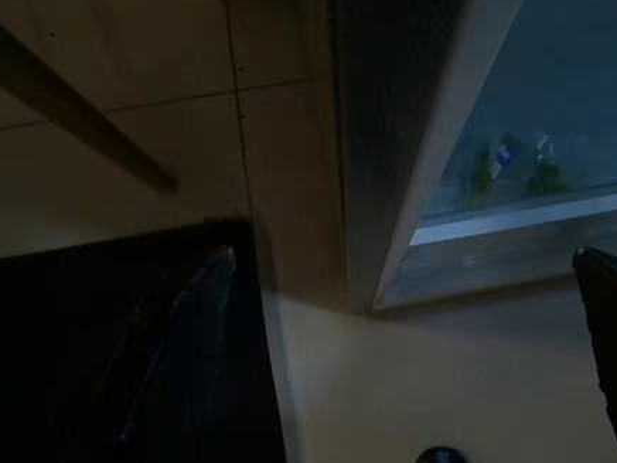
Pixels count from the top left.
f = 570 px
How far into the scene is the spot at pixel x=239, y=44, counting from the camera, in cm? 78.7 cm
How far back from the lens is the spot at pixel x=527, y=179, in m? 0.558 m
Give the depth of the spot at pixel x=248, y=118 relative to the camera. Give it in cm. 75.6 cm
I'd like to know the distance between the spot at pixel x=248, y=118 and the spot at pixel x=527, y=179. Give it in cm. 37.4 cm
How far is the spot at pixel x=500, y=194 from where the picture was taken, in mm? 556 mm
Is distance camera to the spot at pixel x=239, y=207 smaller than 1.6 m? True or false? true
